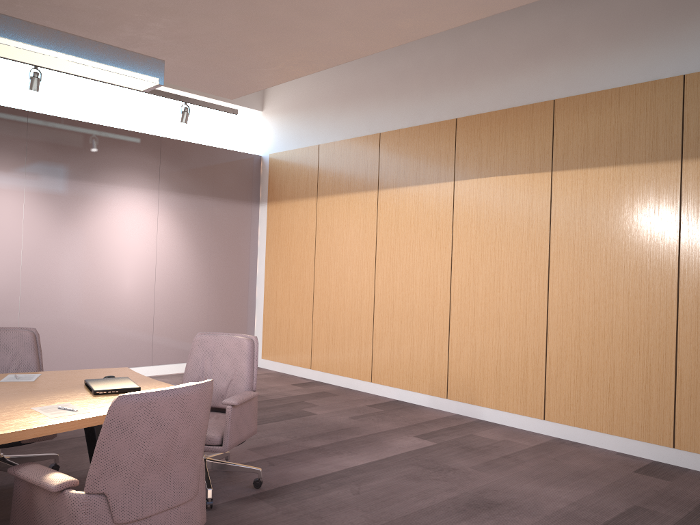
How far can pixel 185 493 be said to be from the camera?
7.81 feet

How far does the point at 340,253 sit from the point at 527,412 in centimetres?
298

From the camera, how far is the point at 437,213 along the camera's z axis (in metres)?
6.44

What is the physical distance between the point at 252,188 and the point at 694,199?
5.74 meters

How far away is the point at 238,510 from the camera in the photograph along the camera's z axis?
3.52m

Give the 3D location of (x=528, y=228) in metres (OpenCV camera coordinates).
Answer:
(1.66, -0.32, 5.66)

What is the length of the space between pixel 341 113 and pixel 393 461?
456cm

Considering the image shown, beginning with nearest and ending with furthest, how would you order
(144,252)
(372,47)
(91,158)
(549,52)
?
(372,47)
(549,52)
(91,158)
(144,252)

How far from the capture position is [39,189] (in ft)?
22.1

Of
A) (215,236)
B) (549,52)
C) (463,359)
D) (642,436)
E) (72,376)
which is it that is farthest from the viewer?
(215,236)

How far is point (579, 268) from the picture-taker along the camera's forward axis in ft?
17.4

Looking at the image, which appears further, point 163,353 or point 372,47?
point 163,353

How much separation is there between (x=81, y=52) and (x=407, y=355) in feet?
15.2

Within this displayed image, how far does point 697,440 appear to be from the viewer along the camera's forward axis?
4577 mm

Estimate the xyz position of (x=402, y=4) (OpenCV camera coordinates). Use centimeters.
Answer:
(33, -162, 380)

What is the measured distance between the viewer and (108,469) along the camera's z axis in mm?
2136

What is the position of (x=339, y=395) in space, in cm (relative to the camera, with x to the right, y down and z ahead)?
(-12, 151, 687)

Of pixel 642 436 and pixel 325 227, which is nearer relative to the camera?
pixel 642 436

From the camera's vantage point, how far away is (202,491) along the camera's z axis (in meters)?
2.53

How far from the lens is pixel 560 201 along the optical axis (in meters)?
5.44

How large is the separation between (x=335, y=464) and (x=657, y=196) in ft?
10.7

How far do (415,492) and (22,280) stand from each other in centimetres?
499

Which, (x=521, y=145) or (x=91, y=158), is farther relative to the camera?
(x=91, y=158)
